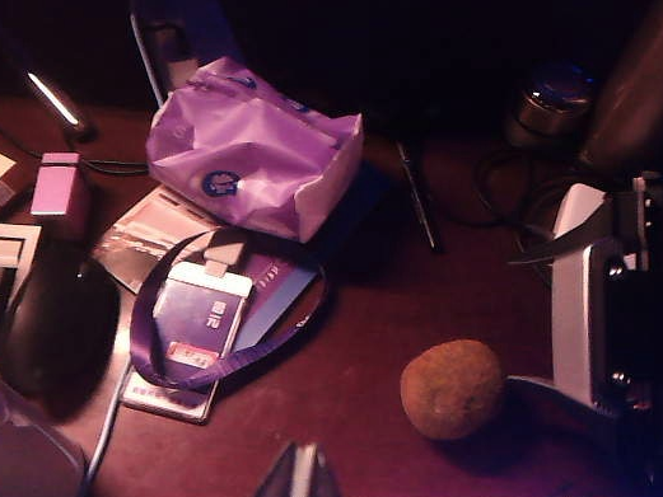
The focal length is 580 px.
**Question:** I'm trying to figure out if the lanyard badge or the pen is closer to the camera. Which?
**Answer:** the lanyard badge

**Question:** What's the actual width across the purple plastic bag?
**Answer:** 10.3 cm

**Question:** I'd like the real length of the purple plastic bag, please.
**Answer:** 14.7 cm

